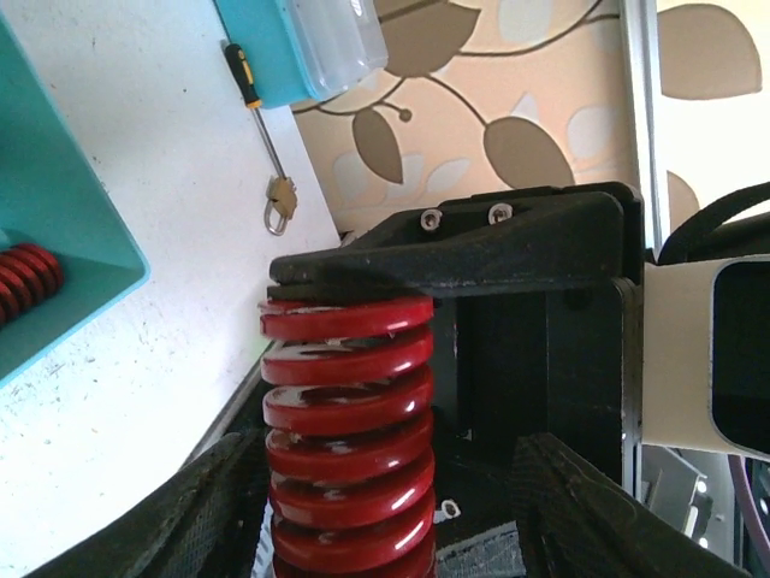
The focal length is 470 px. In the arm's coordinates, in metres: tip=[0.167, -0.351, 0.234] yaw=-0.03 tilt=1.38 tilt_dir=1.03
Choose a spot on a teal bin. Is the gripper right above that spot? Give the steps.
Teal bin: at (57, 207)
Where the gripper would land: left of the picture
Offset right in the picture ~ 0.002 m
Offset up in the picture ~ 0.138 m
Picture right, in the arm's axes = (cos(yaw), sin(yaw)) = (cos(-0.03), sin(-0.03)) = (1.000, -0.030)
Picture up, in the arm's axes = (-sin(yaw), cos(yaw)) = (0.030, 1.000)
Move = offset right * picture right + offset up * picture up = 0.002 * (1.000, -0.030) + 0.138 * (0.030, 1.000) = (0.006, 0.138) m
Goal = tip + move = (0.167, -0.351) + (0.006, 0.138) = (0.173, -0.213) m
Length of the move = sqrt(0.006**2 + 0.138**2) = 0.138 m
Lined up (within 0.02 m)? 0.138 >= 0.02, so no
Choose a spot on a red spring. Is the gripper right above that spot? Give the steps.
Red spring: at (349, 416)
Where the gripper would land: left of the picture
Offset right in the picture ~ -0.030 m, after correcting for the viewing angle (in raw pixels, the point is right of the landing spot)
Offset up in the picture ~ -0.001 m
Picture right, in the arm's axes = (cos(yaw), sin(yaw)) = (cos(-0.03), sin(-0.03)) = (1.000, -0.030)
Picture up, in the arm's axes = (-sin(yaw), cos(yaw)) = (0.030, 1.000)
Move = offset right * picture right + offset up * picture up = -0.030 * (1.000, -0.030) + (-0.001) * (0.030, 1.000) = (-0.030, 0.000) m
Goal = tip + move = (0.167, -0.351) + (-0.030, 0.000) = (0.137, -0.351) m
Length of the move = sqrt((-0.030)**2 + 0.000**2) = 0.030 m
Lined up (within 0.02 m)? 0.030 >= 0.02, so no
